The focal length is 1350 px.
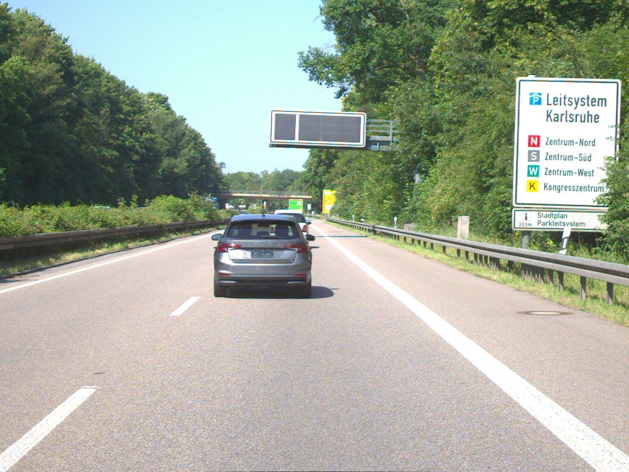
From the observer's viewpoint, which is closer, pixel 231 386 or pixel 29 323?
pixel 231 386

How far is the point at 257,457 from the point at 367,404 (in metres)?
2.37

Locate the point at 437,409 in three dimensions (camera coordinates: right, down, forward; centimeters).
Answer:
(94, 132, 1028)

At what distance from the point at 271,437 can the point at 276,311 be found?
35.0 feet

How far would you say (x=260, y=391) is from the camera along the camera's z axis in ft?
36.6

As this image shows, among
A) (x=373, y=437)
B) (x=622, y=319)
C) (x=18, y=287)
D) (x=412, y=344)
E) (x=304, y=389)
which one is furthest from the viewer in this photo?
(x=18, y=287)

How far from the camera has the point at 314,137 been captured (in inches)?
3097

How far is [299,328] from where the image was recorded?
1716 cm

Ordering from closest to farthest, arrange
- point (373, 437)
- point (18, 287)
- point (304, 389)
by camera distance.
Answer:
point (373, 437) → point (304, 389) → point (18, 287)

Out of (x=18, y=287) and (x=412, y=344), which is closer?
(x=412, y=344)

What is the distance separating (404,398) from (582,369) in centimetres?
272

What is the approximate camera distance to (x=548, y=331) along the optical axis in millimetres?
17011

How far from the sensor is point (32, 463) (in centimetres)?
806

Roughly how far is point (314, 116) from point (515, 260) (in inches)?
1708

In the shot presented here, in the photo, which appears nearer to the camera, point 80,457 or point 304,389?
point 80,457

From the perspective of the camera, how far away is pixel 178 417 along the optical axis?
9.85 m

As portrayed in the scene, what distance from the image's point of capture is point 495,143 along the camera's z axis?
44752 millimetres

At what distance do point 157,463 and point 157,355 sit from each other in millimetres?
5812

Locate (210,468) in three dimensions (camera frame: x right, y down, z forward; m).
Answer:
(-0.61, 1.36, 7.94)

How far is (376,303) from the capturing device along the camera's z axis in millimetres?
21697

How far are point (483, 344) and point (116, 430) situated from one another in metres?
6.96

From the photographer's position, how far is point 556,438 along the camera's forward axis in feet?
29.6

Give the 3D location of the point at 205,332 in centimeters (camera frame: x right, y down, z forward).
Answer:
(-133, 117, 1645)
